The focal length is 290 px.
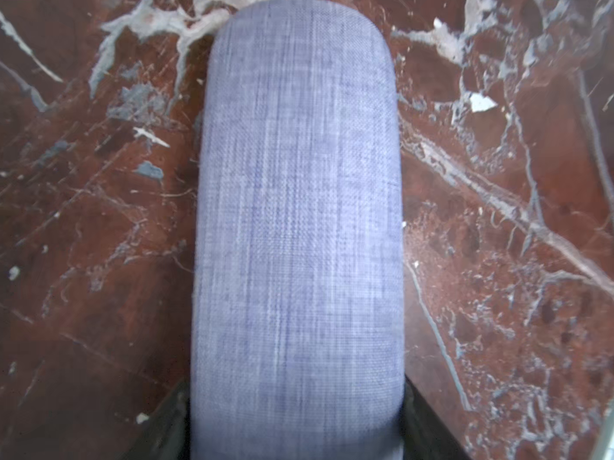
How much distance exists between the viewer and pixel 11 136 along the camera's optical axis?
0.09 m

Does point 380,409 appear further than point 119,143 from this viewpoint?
No

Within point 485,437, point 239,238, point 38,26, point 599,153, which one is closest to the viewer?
point 239,238

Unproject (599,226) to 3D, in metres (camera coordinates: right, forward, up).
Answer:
(0.163, 0.171, 0.002)

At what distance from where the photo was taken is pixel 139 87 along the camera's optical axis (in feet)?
0.34

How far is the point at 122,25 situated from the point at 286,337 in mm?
118

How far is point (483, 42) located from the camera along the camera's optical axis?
158mm

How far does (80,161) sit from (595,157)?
0.26 meters

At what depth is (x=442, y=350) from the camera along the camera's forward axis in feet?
0.43

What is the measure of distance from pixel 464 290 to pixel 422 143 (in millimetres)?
66

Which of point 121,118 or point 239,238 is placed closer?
point 239,238

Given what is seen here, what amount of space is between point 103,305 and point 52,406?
0.100 feet

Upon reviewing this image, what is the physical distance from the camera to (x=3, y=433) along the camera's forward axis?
8.3 cm

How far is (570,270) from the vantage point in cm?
16.0

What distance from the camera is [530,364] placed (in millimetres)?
146

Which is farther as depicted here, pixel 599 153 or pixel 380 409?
pixel 599 153

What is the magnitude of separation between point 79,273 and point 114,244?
0.01 meters

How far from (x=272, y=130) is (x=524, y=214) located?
0.14m

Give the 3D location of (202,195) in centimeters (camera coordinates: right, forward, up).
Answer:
(-2.9, 7.9, 0.9)

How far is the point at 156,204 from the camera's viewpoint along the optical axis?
3.99 inches

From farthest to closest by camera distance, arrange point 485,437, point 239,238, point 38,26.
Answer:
point 485,437 > point 38,26 > point 239,238

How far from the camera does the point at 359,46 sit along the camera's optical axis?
0.281ft

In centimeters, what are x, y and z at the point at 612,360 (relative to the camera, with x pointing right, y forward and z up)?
(16.1, 16.3, -6.4)
